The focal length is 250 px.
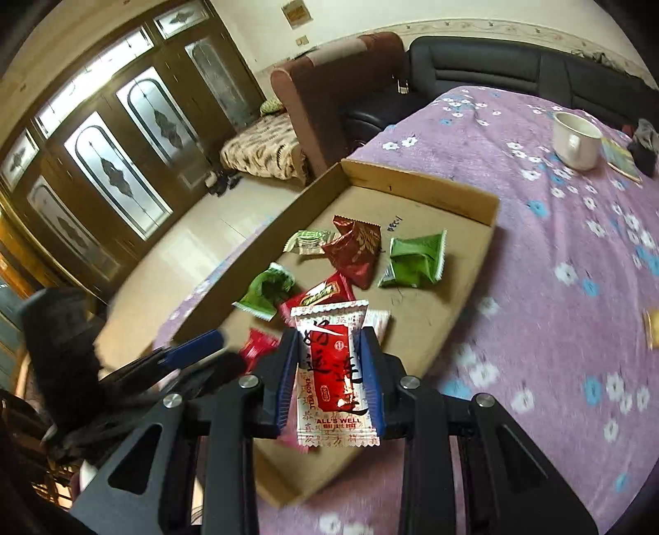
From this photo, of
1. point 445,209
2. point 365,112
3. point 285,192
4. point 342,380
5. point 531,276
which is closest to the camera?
point 342,380

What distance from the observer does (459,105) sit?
1.245 feet

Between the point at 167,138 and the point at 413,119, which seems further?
the point at 167,138

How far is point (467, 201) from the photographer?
0.210 meters

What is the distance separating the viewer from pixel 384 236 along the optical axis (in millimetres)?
247

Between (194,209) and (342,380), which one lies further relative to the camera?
(194,209)

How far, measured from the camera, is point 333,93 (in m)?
1.092

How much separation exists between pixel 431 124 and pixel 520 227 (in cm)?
26.8

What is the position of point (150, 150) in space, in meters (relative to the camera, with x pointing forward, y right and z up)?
(2.015, -1.897, 1.304)

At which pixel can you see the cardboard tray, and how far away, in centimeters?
(419,183), 24.0 centimeters

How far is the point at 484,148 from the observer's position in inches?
11.02

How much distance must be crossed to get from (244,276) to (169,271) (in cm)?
222.5

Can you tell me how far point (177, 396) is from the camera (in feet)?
0.210

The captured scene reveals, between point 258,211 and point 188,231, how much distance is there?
0.947 metres

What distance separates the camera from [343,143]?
131.5 cm

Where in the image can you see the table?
(555, 287)

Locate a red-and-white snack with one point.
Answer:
[333,371]

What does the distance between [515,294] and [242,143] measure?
2.424 m

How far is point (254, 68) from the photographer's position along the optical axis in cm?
228.1

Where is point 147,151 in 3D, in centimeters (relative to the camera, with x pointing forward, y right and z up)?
(199.5, -192.8, 128.7)
